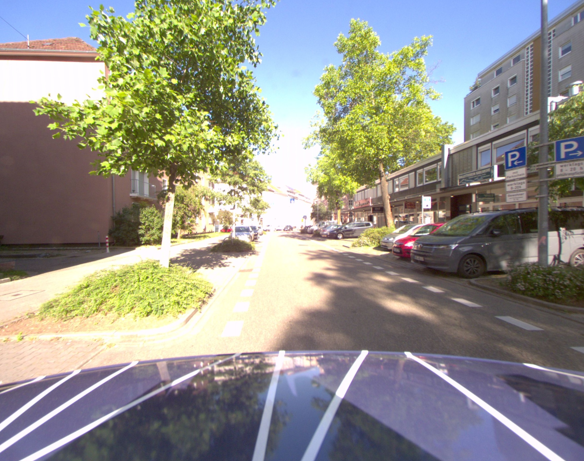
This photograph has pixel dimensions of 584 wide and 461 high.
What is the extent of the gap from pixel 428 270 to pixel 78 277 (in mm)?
10925

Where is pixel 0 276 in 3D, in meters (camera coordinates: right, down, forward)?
(-8.96, 1.41, 7.15)

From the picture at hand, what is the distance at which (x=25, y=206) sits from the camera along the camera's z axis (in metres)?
14.4

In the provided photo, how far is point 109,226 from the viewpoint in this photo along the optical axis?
49.4 feet

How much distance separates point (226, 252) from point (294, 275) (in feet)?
22.5

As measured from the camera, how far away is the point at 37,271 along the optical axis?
868cm

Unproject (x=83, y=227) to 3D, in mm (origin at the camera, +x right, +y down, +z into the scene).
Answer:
(-13113, -191, 14810)

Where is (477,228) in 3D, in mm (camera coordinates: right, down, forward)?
(6172, -64, 8466)

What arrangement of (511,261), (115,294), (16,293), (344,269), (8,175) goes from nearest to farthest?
(115,294), (16,293), (511,261), (344,269), (8,175)

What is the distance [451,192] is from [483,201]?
72.9 inches

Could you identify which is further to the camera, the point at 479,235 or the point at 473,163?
the point at 473,163

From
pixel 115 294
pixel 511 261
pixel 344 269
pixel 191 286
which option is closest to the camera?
pixel 115 294

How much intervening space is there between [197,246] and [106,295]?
1418 centimetres

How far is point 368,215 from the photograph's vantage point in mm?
37398

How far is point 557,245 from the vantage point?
23.2ft

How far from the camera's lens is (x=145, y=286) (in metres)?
4.48

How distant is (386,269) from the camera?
366 inches

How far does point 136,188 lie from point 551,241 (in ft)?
74.7

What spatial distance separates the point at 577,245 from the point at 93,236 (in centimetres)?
2178

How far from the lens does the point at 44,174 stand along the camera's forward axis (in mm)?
14510

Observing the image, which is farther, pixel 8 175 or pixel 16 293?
pixel 8 175

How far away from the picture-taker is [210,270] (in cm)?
910

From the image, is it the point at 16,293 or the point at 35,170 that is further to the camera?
the point at 35,170
